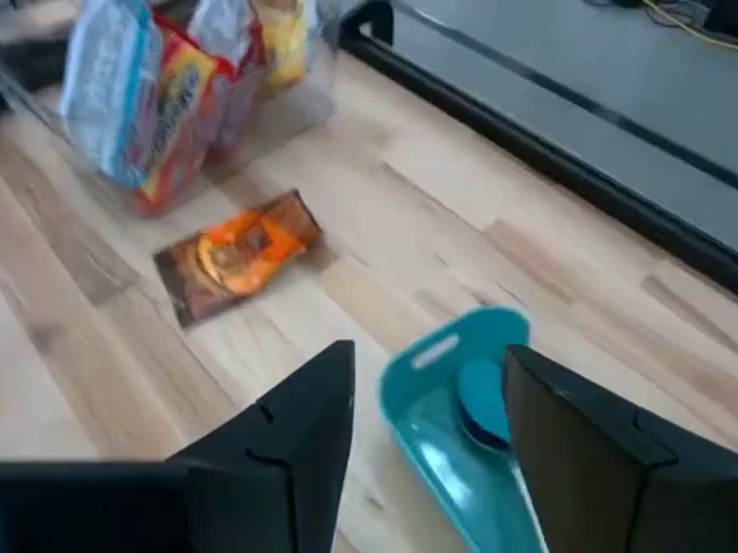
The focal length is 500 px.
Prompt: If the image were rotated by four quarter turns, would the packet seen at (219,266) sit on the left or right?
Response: left

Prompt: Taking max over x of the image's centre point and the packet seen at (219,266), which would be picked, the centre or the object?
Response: the centre

